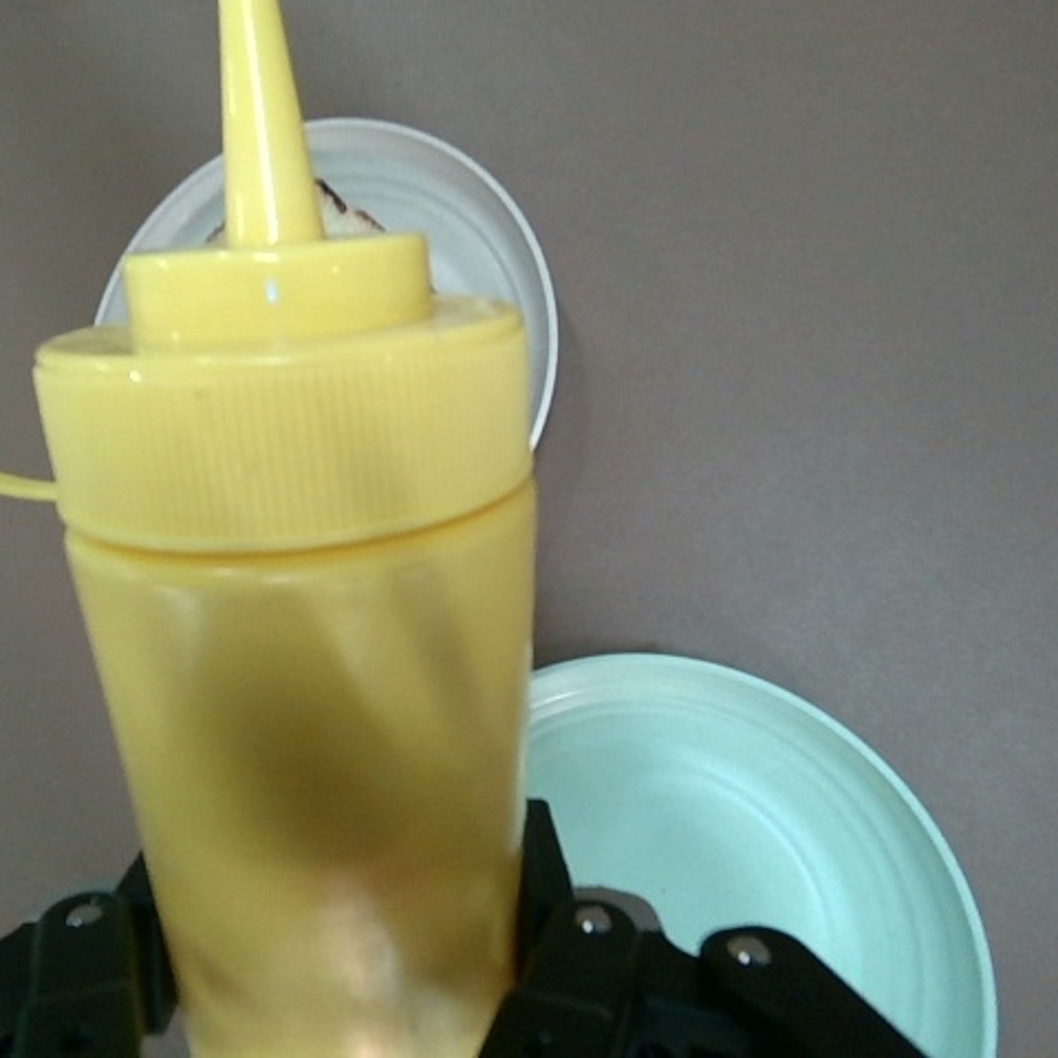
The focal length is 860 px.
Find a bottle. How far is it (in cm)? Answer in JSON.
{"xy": [294, 457], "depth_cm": 7.9}
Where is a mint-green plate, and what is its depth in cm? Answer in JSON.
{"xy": [706, 792], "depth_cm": 29.3}
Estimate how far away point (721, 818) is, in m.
0.291
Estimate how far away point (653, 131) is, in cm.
33.3
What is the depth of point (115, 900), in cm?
12.0
